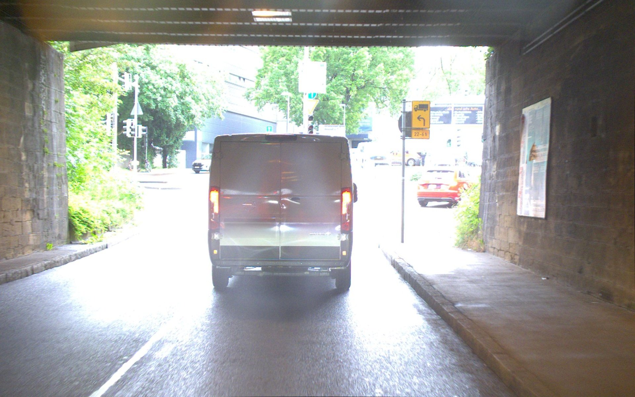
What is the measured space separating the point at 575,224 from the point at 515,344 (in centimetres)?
589

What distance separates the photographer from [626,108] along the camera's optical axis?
13.0 m

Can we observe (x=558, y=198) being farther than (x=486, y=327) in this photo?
Yes

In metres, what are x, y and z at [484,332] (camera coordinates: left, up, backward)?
(-1.61, -1.31, -10.84)

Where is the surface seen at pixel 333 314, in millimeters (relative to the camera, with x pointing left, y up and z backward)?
(-219, -1407, -13375)

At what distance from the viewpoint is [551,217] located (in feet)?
55.8

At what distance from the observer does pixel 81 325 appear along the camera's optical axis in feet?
39.9

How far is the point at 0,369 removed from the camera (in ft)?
30.7

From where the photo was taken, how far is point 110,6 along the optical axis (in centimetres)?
1841

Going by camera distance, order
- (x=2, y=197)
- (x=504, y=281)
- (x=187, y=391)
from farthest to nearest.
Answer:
(x=2, y=197) → (x=504, y=281) → (x=187, y=391)

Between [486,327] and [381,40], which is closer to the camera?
[486,327]

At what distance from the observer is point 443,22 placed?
19.8 meters

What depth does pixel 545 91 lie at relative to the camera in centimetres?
1825

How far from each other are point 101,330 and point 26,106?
9.18 meters

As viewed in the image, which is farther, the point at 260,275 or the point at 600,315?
the point at 260,275

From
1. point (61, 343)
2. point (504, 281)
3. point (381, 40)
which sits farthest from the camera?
point (381, 40)

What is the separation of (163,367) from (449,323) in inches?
165

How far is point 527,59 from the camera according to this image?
20.0 m

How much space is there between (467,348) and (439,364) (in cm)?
118

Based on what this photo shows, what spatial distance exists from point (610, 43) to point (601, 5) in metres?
0.68

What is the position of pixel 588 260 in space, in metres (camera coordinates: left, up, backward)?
(-3.52, -0.84, -14.60)

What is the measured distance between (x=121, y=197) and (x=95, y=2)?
11485 millimetres

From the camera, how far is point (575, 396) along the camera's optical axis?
7544 millimetres
